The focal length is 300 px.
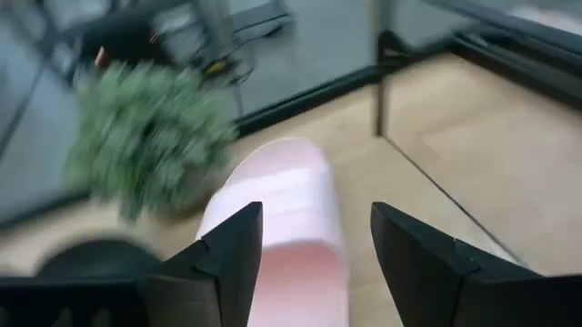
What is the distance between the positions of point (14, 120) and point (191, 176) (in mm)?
2958

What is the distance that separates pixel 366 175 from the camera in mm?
307

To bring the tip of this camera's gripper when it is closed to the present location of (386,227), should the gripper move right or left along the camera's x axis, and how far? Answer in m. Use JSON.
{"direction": "right", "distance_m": 0.019}

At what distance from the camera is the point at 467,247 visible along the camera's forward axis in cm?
7.0

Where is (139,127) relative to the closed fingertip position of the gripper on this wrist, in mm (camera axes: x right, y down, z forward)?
(-127, -49, 113)

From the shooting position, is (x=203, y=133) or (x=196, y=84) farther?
(x=196, y=84)

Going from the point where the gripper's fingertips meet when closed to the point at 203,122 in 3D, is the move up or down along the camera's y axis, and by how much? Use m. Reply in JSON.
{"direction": "up", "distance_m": 0.055}

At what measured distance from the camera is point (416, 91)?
0.390 m

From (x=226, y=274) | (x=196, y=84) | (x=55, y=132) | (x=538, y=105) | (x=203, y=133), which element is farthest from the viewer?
(x=55, y=132)

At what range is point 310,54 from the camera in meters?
2.215

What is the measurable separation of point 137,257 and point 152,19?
7.516ft

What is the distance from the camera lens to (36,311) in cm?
3.6

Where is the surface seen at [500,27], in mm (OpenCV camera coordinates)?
(310, -208, 435)

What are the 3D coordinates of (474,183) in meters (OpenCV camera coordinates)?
(0.174, 0.017, 0.282)

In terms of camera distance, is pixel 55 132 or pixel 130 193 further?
pixel 55 132

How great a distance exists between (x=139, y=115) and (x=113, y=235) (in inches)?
6.20

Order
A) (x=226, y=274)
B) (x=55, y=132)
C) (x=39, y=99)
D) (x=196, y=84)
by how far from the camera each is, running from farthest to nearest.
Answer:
(x=39, y=99), (x=55, y=132), (x=196, y=84), (x=226, y=274)

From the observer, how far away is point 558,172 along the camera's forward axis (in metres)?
0.275

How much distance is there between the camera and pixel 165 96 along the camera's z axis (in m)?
0.235

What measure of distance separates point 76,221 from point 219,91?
1.849 metres

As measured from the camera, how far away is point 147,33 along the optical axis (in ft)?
6.480

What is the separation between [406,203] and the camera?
0.907 feet

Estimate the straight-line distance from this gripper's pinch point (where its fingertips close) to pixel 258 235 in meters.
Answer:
0.026

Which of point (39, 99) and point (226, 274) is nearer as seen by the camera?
point (226, 274)

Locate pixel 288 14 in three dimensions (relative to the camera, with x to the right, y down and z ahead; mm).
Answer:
(-40, -1311, 2528)

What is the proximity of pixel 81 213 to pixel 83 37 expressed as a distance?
7.175 ft

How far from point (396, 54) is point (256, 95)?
1.607m
